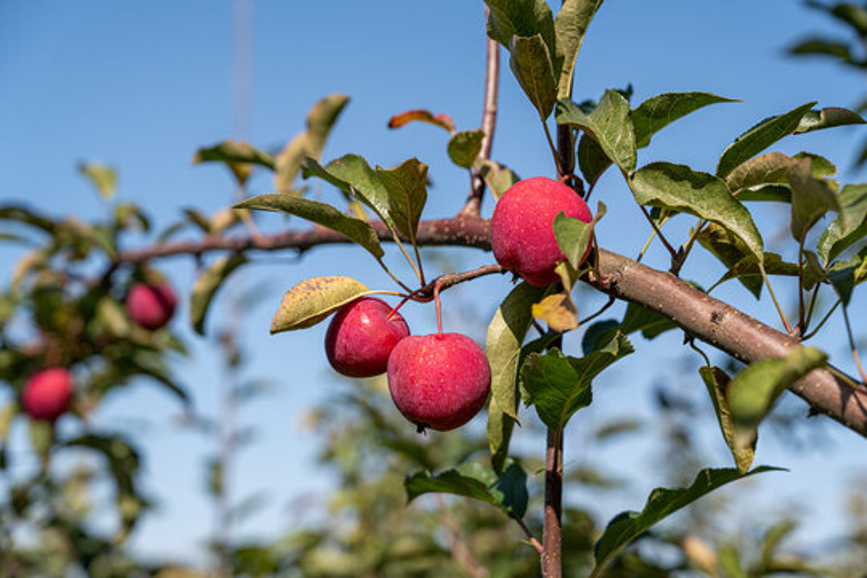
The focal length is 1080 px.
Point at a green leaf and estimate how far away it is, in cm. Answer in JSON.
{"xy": [318, 217], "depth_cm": 52.8}
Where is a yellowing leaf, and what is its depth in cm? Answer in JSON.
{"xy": [315, 302], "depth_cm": 52.6}
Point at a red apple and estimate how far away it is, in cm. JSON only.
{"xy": [533, 227], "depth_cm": 46.9}
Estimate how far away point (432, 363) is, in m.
0.507
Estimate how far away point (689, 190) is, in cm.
47.0
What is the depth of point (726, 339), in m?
0.446
